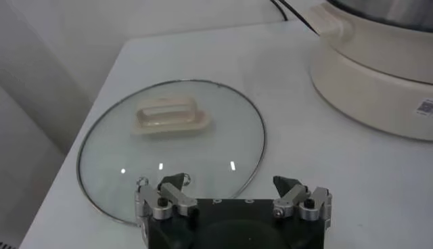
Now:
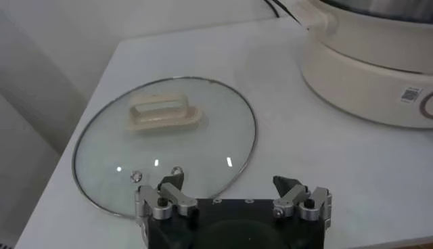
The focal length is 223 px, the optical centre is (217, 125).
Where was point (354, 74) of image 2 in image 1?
[368, 84]
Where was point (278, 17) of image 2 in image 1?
[286, 20]
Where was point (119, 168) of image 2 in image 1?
[123, 170]
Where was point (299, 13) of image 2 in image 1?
[313, 19]
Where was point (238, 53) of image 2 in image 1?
[246, 57]
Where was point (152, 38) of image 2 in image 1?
[159, 38]
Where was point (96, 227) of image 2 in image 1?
[100, 234]
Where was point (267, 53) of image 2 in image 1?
[276, 58]
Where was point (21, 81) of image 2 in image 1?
[26, 78]
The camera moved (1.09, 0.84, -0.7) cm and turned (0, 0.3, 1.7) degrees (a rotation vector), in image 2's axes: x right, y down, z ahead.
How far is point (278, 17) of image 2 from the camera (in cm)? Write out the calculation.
Same point in image 1: (286, 20)
Lens distortion: small
With the camera's turn undone = (286, 20) rotated by (0, -0.3, -1.7) degrees = (282, 18)
Parallax in x = 282 - 278 = 4 px, too small to triangulate
Depth by eye ~ 62.2 cm
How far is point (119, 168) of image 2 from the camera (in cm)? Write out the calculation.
Same point in image 1: (123, 170)
Lens distortion: small
With the camera's turn undone = (123, 170) rotated by (0, -0.3, -1.7) degrees = (123, 173)
Parallax in y = 173 - 168 = 5 px, too small to triangulate
Depth by eye ~ 31.1 cm
